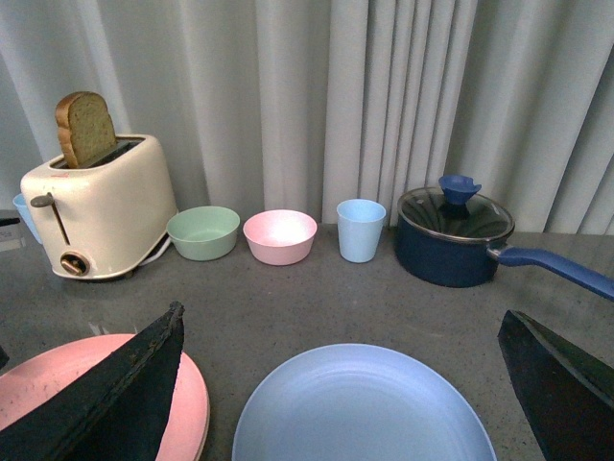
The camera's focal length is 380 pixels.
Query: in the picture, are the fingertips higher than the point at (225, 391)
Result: Yep.
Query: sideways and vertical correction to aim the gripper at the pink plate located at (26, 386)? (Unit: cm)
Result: Adjust 28.9 cm left and 25.0 cm down.
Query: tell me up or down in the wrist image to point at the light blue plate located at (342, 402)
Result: Down.
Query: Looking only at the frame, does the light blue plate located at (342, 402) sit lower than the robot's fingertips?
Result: Yep.
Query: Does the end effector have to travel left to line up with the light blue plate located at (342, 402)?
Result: nope
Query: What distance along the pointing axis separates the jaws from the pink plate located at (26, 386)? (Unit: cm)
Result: 17.4 cm from the fingertips.
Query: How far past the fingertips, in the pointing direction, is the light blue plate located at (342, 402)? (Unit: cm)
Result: 17.2 cm ahead.
